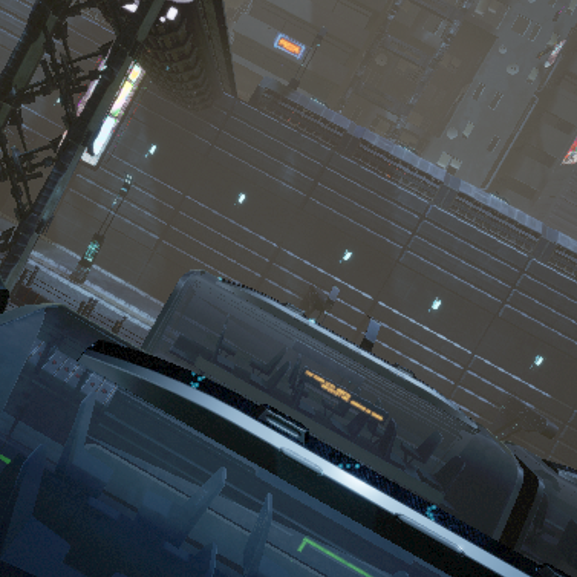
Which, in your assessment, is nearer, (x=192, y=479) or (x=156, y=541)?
(x=156, y=541)

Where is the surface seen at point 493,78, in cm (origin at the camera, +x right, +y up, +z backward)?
(1585, 1663, -3886)

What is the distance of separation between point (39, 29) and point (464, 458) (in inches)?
626

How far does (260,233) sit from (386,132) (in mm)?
18507

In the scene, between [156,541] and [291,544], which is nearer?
[156,541]

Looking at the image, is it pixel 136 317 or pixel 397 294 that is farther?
pixel 397 294

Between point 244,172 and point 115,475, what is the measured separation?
883 inches

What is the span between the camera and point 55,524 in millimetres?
4843

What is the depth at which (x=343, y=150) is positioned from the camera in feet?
88.4

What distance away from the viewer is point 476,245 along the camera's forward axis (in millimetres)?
27807

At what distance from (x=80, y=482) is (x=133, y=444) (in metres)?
5.40

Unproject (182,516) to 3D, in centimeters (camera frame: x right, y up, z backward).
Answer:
(-110, -227, -519)

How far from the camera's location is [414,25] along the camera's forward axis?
1489 inches

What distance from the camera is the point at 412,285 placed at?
2804 cm

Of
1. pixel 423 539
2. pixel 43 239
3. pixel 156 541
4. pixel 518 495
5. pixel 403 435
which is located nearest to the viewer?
pixel 423 539

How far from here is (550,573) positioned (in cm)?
478

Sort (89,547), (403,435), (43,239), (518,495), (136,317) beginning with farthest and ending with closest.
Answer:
(403,435) > (43,239) > (136,317) > (518,495) > (89,547)

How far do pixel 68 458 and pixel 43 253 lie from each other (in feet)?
69.9

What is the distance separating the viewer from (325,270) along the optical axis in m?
27.8

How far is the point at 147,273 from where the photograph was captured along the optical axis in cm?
2697

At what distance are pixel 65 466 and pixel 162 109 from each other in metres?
24.3

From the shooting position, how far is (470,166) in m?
39.7

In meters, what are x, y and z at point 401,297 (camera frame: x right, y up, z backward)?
(6.02, -0.29, -28.10)
